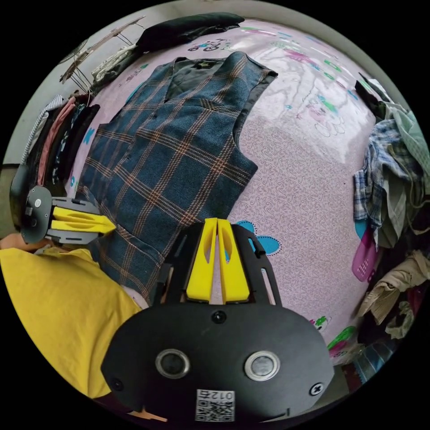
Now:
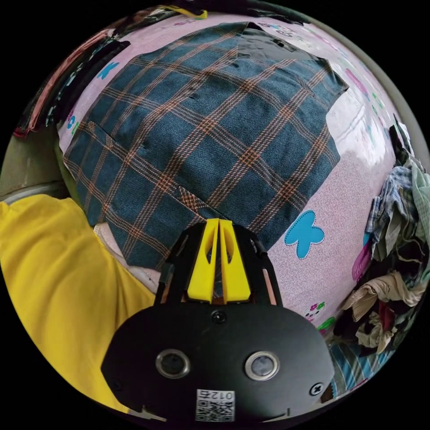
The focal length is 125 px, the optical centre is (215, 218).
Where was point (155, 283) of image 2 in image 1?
[138, 301]
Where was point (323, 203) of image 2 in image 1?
[260, 208]
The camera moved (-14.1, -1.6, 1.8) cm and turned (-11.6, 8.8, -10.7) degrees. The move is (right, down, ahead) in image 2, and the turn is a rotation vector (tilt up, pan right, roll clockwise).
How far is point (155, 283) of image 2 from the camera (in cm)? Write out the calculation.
Match in image 1: (138, 301)
Lens distortion: too large to triangulate
Estimated depth ≈ 22.0 cm
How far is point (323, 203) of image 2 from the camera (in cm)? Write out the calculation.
Match in image 1: (260, 208)
Lens distortion: too large to triangulate
Estimated depth ≈ 17.0 cm
